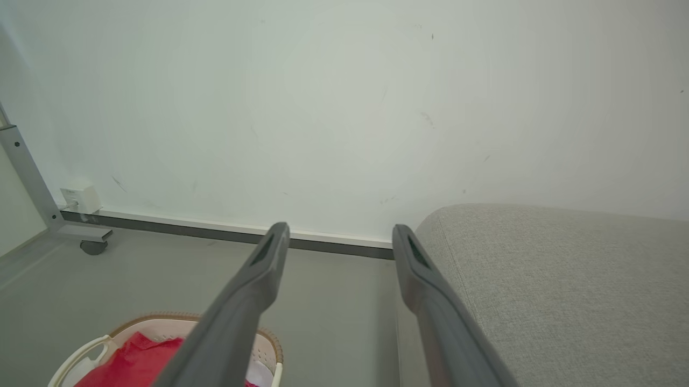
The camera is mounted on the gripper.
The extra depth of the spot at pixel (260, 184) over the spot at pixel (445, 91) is 17.6 centimetres.
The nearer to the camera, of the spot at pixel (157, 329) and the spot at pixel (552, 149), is the spot at pixel (157, 329).
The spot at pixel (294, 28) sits 54.8 centimetres from the camera.
